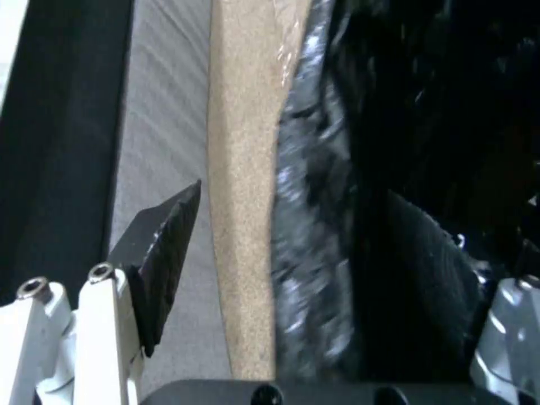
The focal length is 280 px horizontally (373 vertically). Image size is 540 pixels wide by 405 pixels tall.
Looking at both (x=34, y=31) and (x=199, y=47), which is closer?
(x=34, y=31)

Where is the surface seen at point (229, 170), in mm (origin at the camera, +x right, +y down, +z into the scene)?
(-73, -43, 512)

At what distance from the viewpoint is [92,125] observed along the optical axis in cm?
31.5

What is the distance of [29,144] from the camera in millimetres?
256

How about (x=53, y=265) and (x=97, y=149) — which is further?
(x=97, y=149)

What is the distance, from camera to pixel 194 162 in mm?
480

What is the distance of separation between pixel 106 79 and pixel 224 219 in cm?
23.8

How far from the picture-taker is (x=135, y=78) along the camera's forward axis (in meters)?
0.391

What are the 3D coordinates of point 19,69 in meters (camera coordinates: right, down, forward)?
(-0.240, -0.095, 0.261)

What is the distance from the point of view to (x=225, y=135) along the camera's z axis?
0.537 m

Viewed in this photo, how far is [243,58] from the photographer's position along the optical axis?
1.823 feet

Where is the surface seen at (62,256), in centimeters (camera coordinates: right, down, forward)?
(-19.8, 4.0, 25.9)

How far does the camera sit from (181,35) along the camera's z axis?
515 millimetres

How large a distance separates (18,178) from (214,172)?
12.08 inches

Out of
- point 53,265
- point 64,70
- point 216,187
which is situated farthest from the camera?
point 216,187

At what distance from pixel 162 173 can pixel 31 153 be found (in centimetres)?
16.1

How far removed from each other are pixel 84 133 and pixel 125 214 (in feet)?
0.265

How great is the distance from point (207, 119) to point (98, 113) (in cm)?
25.5

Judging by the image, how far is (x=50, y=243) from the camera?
0.253 metres

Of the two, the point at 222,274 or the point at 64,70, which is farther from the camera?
the point at 222,274

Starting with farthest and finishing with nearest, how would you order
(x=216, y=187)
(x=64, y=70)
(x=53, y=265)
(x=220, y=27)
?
(x=220, y=27)
(x=216, y=187)
(x=64, y=70)
(x=53, y=265)

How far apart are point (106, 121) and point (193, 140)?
0.167m

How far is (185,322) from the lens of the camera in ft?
1.326
